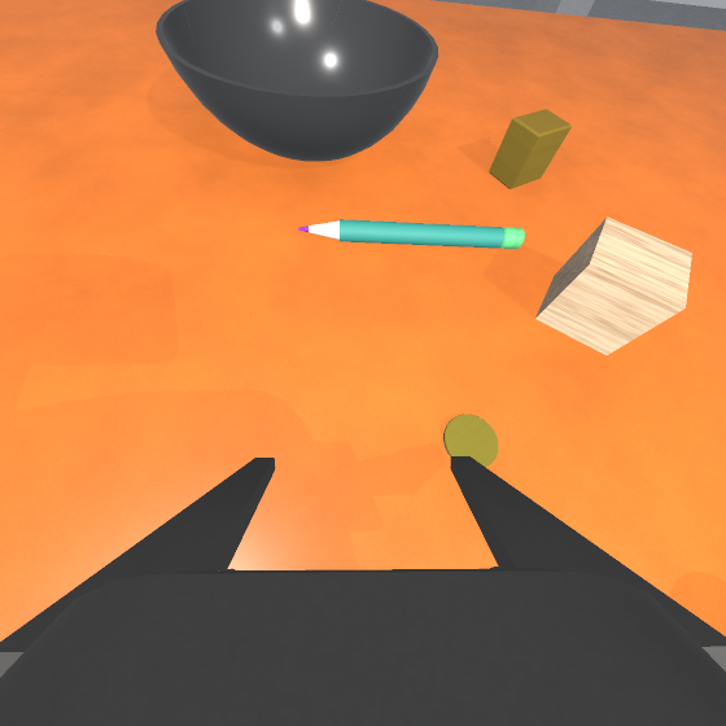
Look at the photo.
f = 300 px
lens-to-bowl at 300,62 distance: 22.0 cm.
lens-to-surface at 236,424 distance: 11.3 cm.
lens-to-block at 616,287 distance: 11.9 cm.
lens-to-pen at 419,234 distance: 15.9 cm.
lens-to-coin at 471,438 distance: 11.6 cm.
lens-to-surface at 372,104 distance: 14.4 cm.
